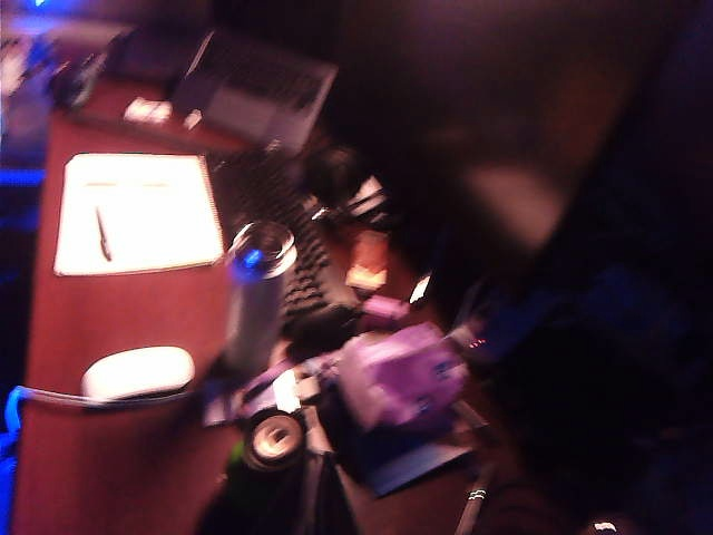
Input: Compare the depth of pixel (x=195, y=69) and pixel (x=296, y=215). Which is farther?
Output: Pixel (x=195, y=69)
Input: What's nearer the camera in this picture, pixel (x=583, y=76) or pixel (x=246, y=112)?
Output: Pixel (x=583, y=76)
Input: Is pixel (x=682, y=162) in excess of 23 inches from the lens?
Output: Yes
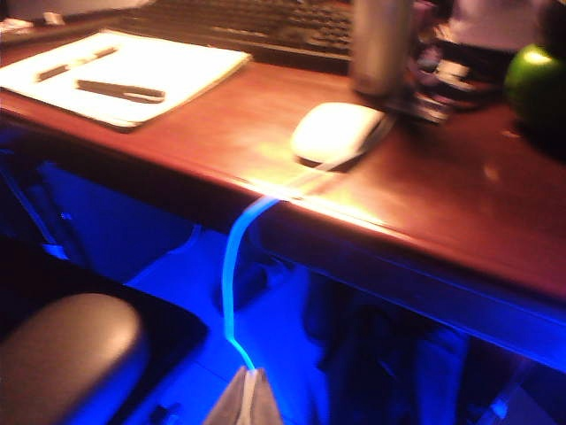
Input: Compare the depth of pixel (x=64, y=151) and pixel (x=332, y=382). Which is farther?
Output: Pixel (x=332, y=382)
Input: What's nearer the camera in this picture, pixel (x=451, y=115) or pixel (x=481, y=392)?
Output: Pixel (x=451, y=115)
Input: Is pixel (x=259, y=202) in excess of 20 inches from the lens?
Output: No
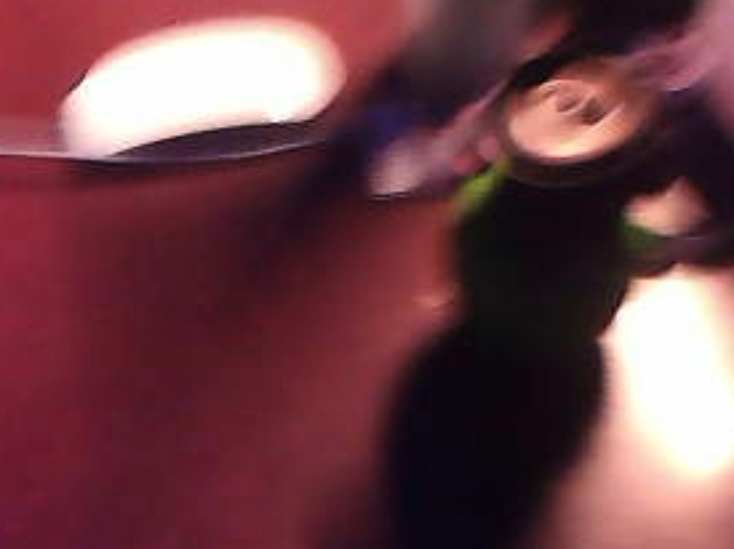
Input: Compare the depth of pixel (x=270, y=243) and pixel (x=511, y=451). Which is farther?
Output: Pixel (x=270, y=243)
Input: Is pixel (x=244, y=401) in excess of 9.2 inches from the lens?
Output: Yes
